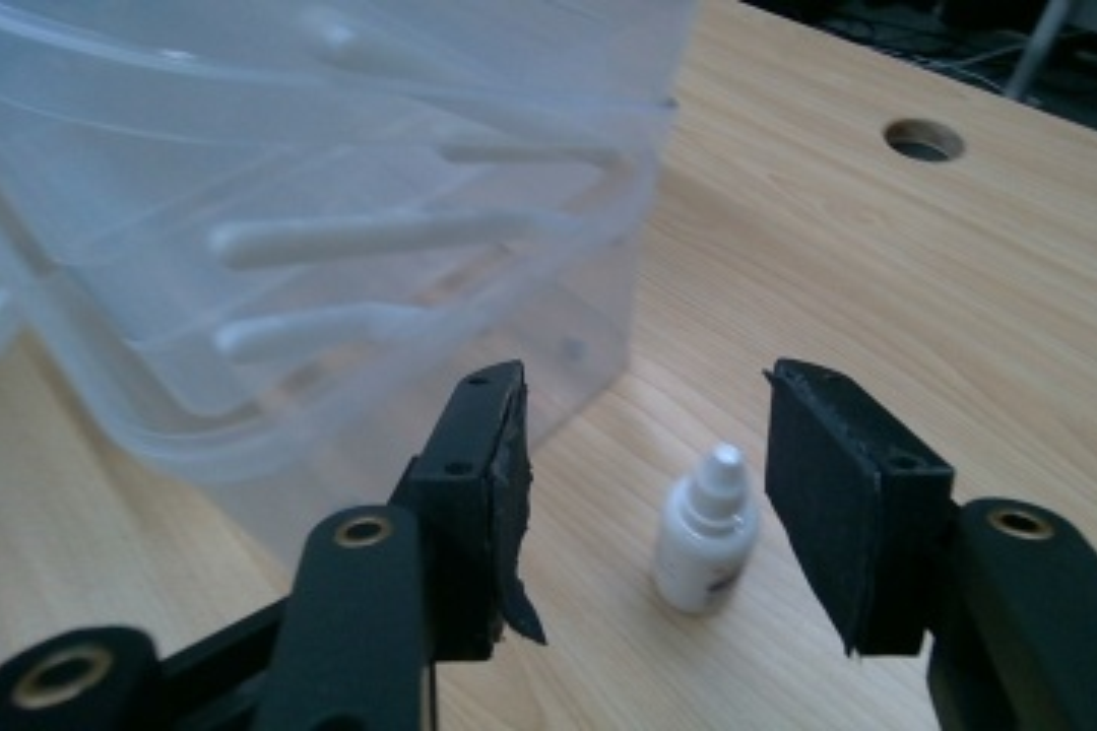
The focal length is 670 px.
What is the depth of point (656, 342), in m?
0.311
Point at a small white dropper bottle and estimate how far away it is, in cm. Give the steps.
Location: (705, 531)
Edge pixels: (663, 520), (753, 536)
Size in the image = √((753 - 663)² + (536 - 520)²) = 91 px
Actual size ≈ 2.7 cm
Distance = focal length × actual size / size in the image = 670 × 2.7 / 91 = 19.9 cm
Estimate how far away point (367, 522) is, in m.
0.070
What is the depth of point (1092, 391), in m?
0.292
